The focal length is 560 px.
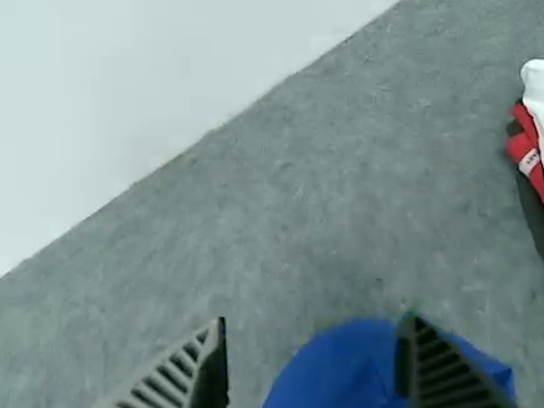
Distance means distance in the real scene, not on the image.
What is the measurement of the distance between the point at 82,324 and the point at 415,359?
1.347 feet

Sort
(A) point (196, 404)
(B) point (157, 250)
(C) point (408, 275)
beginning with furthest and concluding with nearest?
(B) point (157, 250), (C) point (408, 275), (A) point (196, 404)

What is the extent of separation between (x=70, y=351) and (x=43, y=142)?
0.589ft

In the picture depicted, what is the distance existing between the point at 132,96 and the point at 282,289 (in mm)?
226

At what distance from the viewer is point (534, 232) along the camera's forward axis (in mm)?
423

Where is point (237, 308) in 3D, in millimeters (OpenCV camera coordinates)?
(-27, 83, 442)

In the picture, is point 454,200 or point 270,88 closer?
point 454,200

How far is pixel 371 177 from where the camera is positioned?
49.8cm

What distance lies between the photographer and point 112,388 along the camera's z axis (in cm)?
42.0

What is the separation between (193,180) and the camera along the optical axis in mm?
548

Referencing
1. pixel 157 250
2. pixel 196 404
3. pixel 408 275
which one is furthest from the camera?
pixel 157 250

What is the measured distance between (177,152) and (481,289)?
1.062 ft

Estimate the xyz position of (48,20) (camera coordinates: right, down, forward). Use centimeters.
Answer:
(-17.0, -13.9, 44.1)

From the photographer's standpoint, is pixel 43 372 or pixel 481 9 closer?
pixel 43 372

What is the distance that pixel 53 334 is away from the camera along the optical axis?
46.6 cm

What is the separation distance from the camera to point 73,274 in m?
0.51

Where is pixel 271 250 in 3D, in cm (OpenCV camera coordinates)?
(-0.1, 3.9, 47.1)

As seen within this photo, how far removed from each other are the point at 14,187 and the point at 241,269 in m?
0.21

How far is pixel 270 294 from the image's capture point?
1.456ft

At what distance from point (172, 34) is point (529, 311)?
0.37 m

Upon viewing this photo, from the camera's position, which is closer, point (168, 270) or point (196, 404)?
point (196, 404)

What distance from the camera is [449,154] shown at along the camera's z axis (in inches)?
19.44

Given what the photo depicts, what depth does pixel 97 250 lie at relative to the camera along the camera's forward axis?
0.52m
